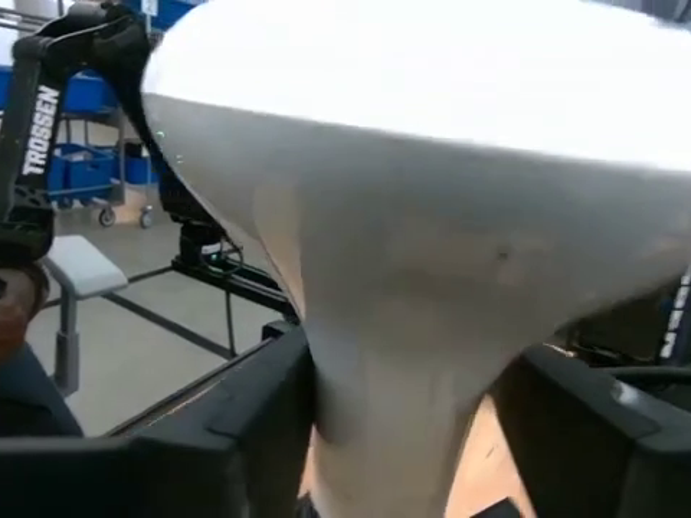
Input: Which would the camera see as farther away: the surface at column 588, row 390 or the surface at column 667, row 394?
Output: The surface at column 667, row 394
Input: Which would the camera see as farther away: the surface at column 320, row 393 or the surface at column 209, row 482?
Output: The surface at column 320, row 393
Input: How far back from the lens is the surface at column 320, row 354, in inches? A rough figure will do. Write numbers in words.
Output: Three inches
